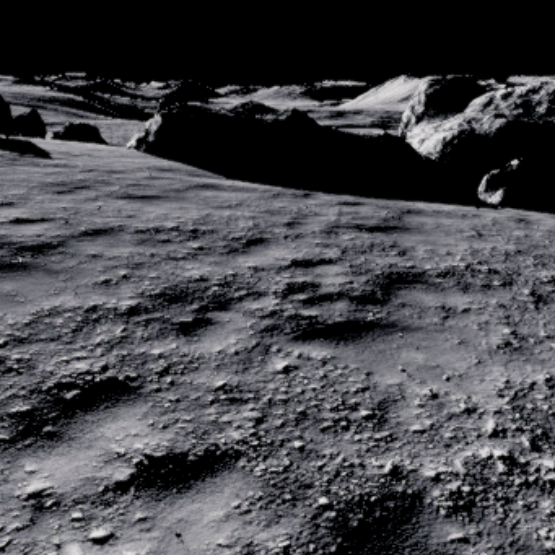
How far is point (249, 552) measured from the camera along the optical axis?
2395 mm

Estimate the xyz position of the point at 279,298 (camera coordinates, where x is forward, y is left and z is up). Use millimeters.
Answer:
(5550, -14, -252)

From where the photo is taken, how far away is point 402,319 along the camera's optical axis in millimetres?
5213

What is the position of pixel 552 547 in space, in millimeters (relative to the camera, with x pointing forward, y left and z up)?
(2550, -1425, -1400)

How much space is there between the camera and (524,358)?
4564 mm

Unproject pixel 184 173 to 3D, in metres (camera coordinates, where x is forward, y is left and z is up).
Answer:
(13.40, 2.31, 2.49)

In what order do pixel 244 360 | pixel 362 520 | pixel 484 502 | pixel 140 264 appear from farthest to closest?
1. pixel 140 264
2. pixel 244 360
3. pixel 484 502
4. pixel 362 520

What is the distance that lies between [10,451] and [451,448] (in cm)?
277

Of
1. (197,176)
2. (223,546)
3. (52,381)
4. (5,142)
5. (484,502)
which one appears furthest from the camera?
(5,142)

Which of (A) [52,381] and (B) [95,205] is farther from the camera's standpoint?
(B) [95,205]

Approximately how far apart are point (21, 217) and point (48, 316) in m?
3.53

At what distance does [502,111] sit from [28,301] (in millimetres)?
20848

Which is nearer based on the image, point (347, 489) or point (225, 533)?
point (225, 533)

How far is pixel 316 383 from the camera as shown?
3.96 metres

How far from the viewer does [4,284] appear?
5.44 metres

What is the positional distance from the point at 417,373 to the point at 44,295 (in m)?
3.70

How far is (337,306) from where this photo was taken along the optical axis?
5.43 m

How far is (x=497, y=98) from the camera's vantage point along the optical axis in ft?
74.1

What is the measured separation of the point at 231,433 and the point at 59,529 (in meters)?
1.19

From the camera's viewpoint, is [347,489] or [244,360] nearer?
[347,489]

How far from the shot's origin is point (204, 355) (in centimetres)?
427

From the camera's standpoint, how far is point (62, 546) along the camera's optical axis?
2.36 meters

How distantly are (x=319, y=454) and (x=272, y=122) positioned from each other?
51.6 feet
